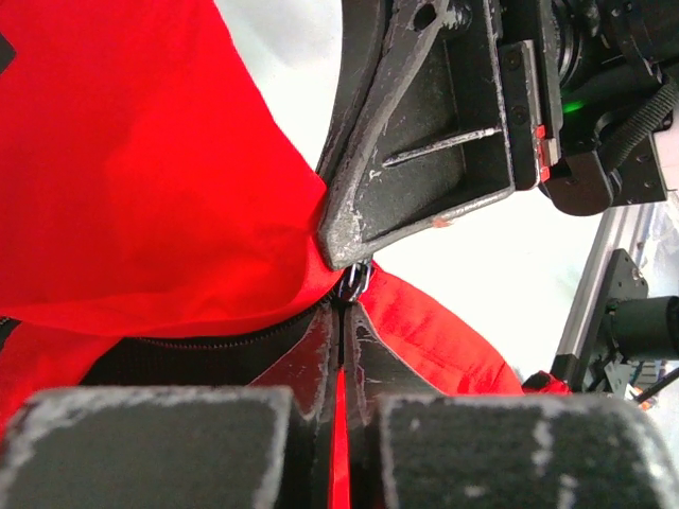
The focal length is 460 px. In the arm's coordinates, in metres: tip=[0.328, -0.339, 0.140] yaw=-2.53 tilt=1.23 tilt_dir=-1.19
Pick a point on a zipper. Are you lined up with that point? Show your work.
Zipper: pixel (0, 331)
Where the gripper would land, going straight down: (224, 340)
Gap right in the picture ≈ -0.096 m
Gap up in the picture ≈ -0.002 m
Picture right, in the arm's axes = (cos(yaw), sin(yaw)) = (cos(-2.53), sin(-2.53)) = (-0.819, -0.574)
Picture up, in the arm's axes = (-sin(yaw), cos(yaw)) = (0.574, -0.819)
Move = gap right × picture right + gap up × picture up = -0.096 × (-0.819, -0.574) + (-0.002) × (0.574, -0.819) = (0.077, 0.057) m
Goal = tip + move = (0.328, -0.339) + (0.077, 0.057) = (0.405, -0.282) m
Distance to move = √(0.077² + 0.057²) = 0.096 m
Lined up (within 0.02 m)? 0.096 ≥ 0.02, so no
